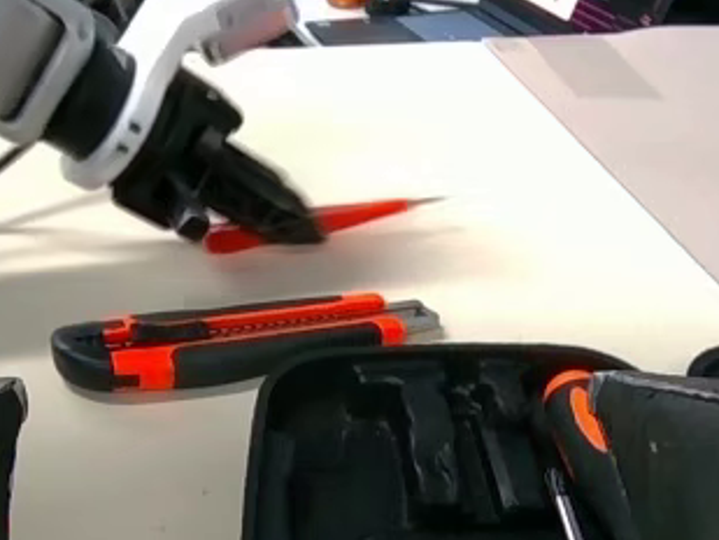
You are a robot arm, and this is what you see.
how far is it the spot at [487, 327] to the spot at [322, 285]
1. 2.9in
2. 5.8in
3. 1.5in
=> 1
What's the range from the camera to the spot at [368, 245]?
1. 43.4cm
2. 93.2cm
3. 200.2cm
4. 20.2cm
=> 1
